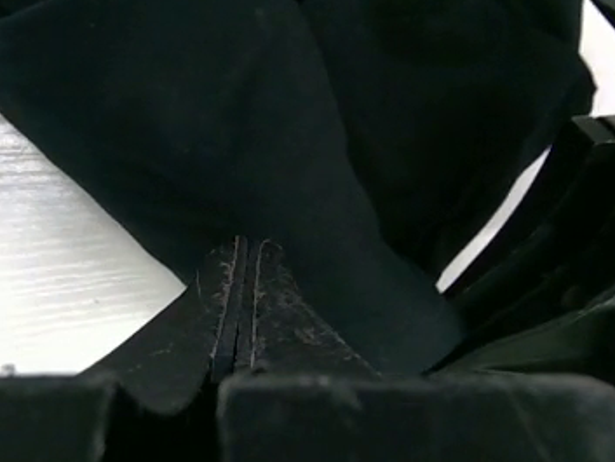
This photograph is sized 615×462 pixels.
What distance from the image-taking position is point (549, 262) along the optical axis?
248 millimetres

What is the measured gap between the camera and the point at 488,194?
1.064 ft

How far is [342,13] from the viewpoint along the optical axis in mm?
244

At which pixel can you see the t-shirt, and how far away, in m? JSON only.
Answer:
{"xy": [201, 44], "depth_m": 0.162}

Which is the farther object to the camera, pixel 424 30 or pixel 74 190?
pixel 424 30

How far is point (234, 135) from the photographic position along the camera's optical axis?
0.545 feet

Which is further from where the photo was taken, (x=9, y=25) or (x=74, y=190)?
(x=74, y=190)

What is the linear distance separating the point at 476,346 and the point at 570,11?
6.74 inches

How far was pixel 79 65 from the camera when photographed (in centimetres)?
15.5

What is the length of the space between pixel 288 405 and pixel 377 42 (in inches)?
9.56

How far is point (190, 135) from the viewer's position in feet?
0.53

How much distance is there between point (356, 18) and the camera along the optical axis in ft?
0.82

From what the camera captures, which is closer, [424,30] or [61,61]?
[61,61]

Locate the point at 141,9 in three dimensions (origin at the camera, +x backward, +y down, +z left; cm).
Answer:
(-15.6, -5.2, 3.9)

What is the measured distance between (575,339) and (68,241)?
0.17 m

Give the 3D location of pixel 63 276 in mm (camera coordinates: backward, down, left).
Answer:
(-222, 15, 80)

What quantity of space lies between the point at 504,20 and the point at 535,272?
0.390 ft

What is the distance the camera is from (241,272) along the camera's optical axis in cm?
12.0
